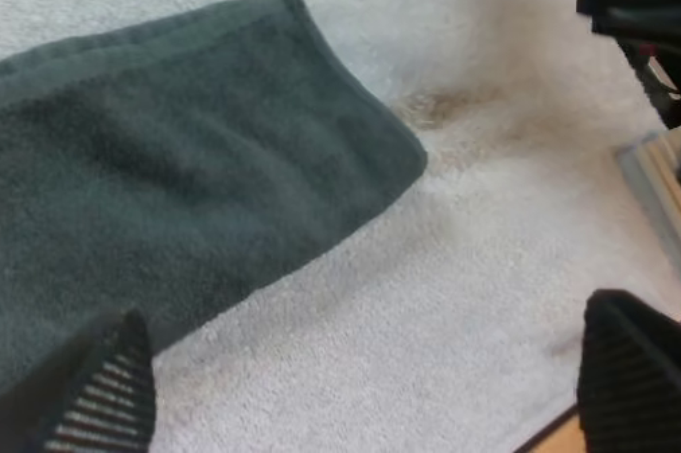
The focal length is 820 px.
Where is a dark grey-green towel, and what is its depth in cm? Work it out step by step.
Pixel: (159, 167)
Edge pixels: (47, 46), (172, 340)
Span in pixels = sqrt((172 - 47)**2 + (340 - 46)**2) = 319 px
Actual span ~ 15.1 cm
Depth = focal length * actual span / span in pixels = 820 * 15.1 / 319 = 38.8 cm
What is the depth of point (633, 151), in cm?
62.9
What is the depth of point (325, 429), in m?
0.39
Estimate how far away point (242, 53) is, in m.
0.46
